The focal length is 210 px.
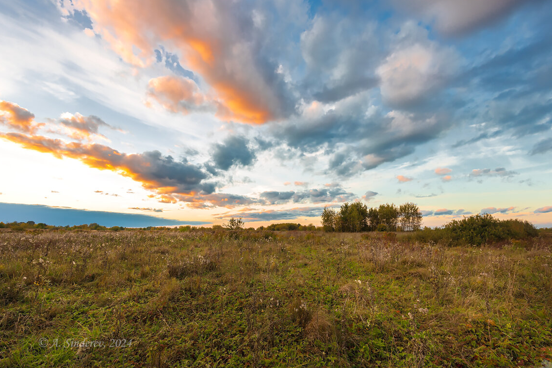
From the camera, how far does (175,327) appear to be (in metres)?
4.14

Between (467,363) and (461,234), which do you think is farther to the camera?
(461,234)

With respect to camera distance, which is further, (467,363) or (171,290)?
(171,290)

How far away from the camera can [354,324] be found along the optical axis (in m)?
4.45

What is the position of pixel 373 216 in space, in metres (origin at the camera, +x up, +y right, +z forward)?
(-6.92, 19.48, 42.77)

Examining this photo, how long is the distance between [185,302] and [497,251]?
15.9 meters

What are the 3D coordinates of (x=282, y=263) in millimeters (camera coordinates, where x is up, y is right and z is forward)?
(-3539, 271, 9263)

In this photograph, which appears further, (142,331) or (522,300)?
(522,300)

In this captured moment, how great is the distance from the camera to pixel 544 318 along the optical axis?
5.07 metres

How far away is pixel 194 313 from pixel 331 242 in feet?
40.4

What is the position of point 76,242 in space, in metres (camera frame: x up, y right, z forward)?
(-3.31, -10.86, 11.43)

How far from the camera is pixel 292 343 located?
12.7 feet

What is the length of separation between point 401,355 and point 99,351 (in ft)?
16.8

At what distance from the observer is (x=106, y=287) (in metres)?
5.99

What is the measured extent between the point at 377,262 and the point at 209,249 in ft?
23.8

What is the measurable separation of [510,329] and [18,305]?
1080 cm

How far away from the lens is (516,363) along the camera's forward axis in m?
3.73

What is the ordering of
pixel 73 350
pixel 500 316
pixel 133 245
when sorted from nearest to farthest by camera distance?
pixel 73 350 → pixel 500 316 → pixel 133 245

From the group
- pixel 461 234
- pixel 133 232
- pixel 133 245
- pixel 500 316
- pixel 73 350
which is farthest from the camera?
pixel 133 232

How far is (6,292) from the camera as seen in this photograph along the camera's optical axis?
505 cm

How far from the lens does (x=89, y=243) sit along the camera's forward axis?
489 inches

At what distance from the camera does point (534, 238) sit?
15.1m

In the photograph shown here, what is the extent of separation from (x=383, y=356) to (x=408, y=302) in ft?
8.37
